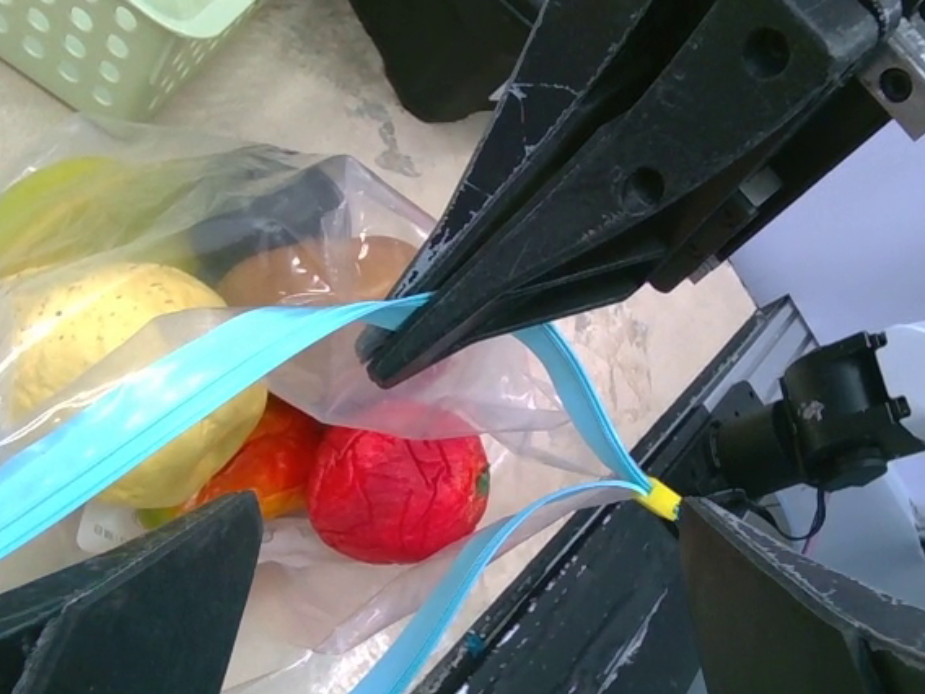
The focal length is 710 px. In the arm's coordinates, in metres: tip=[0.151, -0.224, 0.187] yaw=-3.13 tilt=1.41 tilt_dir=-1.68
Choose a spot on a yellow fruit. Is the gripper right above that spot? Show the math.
Yellow fruit: pixel (77, 318)
Going straight down, the gripper lands at: (198, 640)
Error right in the image ~ -0.077 m
Error up in the image ~ 0.058 m
Image right, in the arm's axes = (cos(yaw), sin(yaw)) = (cos(-3.13), sin(-3.13)) = (-1.000, -0.012)
Image up, in the arm's axes = (-sin(yaw), cos(yaw)) = (0.012, -1.000)
Move = error right * image right + error up * image up = -0.077 * (-1.000, -0.012) + 0.058 * (0.012, -1.000) = (0.078, -0.057) m
Target = tip + move = (0.151, -0.224) + (0.078, -0.057) = (0.229, -0.281) m
Length of the move = sqrt(0.078**2 + (-0.057)**2) = 0.097 m
Lined up (within 0.02 m)? 0.097 >= 0.02, so no
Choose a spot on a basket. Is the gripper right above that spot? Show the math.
Basket: pixel (109, 52)
Going straight down, the gripper lands at: (198, 640)
Error right in the image ~ -0.100 m
Error up in the image ~ 0.206 m
Image right, in the arm's axes = (cos(yaw), sin(yaw)) = (cos(-3.13), sin(-3.13)) = (-1.000, -0.012)
Image up, in the arm's axes = (-sin(yaw), cos(yaw)) = (0.012, -1.000)
Move = error right * image right + error up * image up = -0.100 * (-1.000, -0.012) + 0.206 * (0.012, -1.000) = (0.102, -0.205) m
Target = tip + move = (0.151, -0.224) + (0.102, -0.205) = (0.253, -0.429) m
Length of the move = sqrt(0.102**2 + (-0.205)**2) = 0.229 m
Lined up (within 0.02 m)? 0.229 >= 0.02, so no
